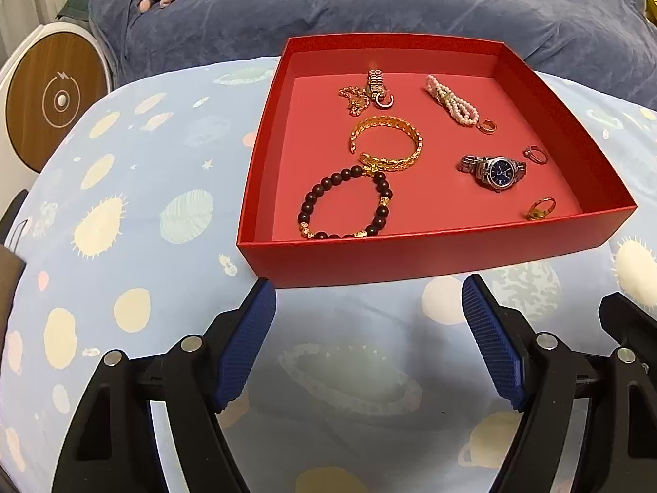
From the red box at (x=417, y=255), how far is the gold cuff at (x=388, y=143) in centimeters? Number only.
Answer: 12.0
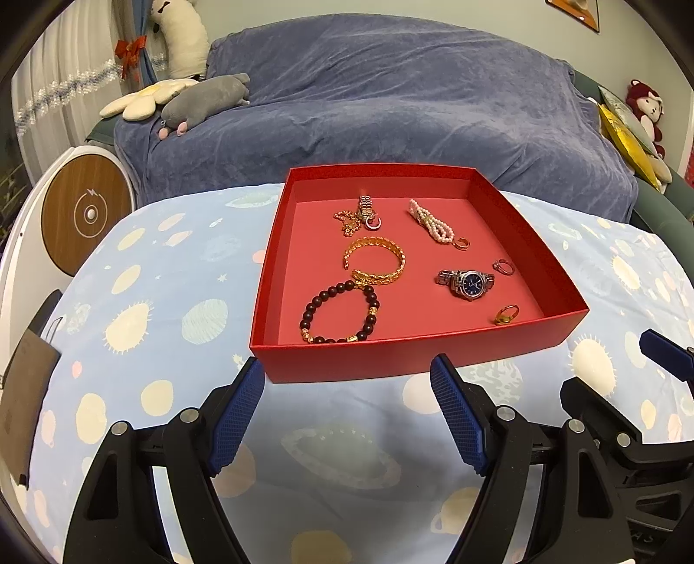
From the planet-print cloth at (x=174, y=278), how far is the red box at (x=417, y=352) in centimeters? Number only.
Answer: 25.0
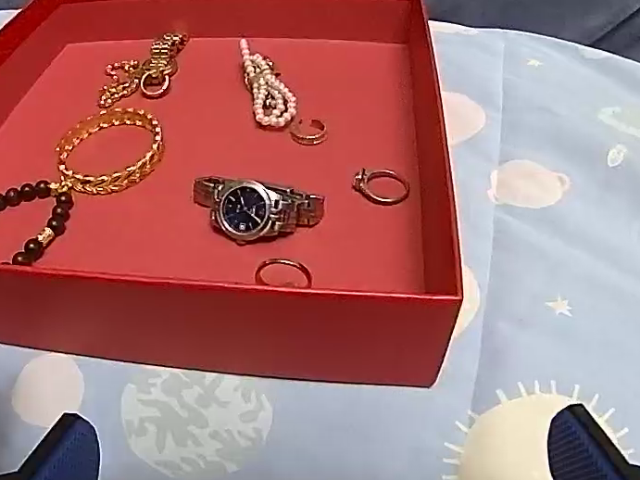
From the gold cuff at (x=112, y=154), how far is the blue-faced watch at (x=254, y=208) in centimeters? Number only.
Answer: 9.5
